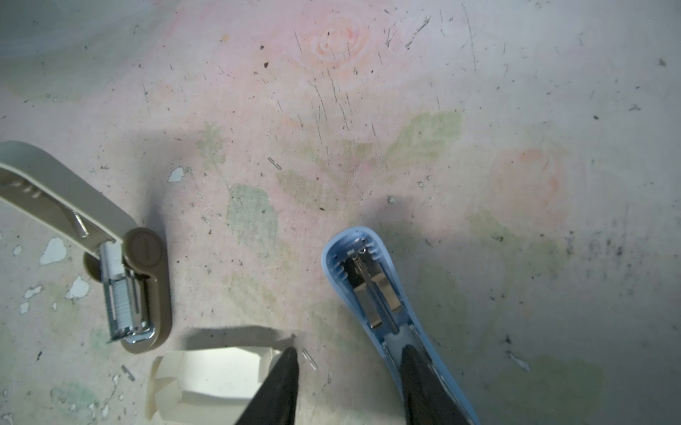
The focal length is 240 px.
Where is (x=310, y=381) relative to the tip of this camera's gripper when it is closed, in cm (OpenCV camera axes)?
(-1.9, 3.0, 3.5)

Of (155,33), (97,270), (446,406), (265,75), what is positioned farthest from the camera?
(155,33)

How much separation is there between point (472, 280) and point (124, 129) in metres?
0.26

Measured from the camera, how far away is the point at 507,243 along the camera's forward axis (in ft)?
0.42

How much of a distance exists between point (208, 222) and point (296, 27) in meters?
0.15

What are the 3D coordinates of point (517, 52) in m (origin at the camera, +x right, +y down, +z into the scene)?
(0.106, -0.100, 0.150)

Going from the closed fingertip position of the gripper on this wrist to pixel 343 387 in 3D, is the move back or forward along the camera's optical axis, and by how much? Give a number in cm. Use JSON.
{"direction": "forward", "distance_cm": 3.2}

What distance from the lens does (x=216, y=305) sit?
14.4 centimetres

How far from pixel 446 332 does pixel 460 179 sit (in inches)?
3.12

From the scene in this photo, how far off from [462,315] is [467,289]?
0.01 m

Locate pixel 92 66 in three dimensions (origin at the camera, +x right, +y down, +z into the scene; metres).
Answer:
(-0.207, -0.119, 0.196)

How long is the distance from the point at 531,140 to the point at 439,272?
9.0 cm

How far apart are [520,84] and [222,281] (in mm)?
213

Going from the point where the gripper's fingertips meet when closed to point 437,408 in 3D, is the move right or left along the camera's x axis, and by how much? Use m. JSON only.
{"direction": "right", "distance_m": 0.025}

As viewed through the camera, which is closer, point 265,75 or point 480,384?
point 480,384

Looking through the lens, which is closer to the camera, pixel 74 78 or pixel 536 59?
pixel 536 59

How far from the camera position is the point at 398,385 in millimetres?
122

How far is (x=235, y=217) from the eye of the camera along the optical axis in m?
0.15

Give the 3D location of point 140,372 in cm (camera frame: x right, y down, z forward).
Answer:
(-12.3, 8.4, 14.3)

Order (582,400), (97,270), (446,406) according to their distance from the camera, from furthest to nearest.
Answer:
(97,270)
(582,400)
(446,406)

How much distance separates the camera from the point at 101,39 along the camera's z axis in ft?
0.66

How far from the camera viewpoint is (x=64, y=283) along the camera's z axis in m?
0.16

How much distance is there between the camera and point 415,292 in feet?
0.43

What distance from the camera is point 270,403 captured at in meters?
0.07

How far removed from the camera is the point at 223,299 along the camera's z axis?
0.14m

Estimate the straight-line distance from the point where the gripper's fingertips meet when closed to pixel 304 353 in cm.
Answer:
4.7

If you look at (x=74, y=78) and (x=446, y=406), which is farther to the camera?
(x=74, y=78)
